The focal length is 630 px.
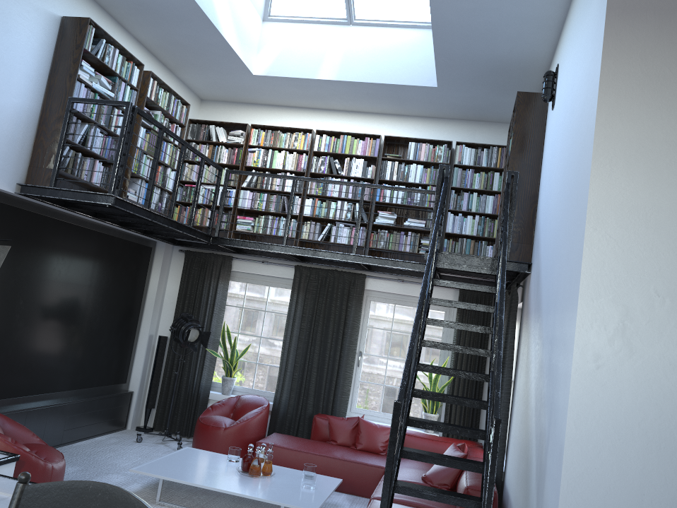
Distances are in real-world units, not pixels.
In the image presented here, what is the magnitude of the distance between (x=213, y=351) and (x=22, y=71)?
13.2 feet

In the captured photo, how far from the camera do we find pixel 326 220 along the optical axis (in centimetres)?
805

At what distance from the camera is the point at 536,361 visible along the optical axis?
4505 mm

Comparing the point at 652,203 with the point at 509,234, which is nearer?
the point at 652,203

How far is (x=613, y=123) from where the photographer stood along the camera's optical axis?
317cm

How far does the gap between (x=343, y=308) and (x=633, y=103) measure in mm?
5113

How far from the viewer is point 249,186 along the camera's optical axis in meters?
8.17

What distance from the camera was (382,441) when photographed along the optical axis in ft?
23.4

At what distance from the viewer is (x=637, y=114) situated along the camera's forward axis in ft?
10.3

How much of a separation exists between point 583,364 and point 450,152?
16.4 ft

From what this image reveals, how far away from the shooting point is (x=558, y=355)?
11.5 ft

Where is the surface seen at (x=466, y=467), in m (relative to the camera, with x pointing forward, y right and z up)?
(3.98, 0.80, -1.34)

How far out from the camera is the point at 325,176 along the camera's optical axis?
318 inches

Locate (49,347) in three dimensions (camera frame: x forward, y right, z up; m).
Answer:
(6.41, -2.96, -0.96)

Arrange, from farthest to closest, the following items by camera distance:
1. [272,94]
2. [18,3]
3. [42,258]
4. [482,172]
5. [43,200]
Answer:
1. [272,94]
2. [482,172]
3. [42,258]
4. [43,200]
5. [18,3]

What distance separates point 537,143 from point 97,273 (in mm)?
4908

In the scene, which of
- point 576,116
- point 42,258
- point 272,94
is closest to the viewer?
point 576,116

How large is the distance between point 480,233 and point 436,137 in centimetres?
143

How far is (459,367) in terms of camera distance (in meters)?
7.53

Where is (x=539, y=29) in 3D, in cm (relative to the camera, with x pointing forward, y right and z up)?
(545, 177, 197)

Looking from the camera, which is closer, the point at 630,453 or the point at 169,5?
the point at 630,453

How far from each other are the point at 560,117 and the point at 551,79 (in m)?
0.76

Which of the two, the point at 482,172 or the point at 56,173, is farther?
the point at 482,172
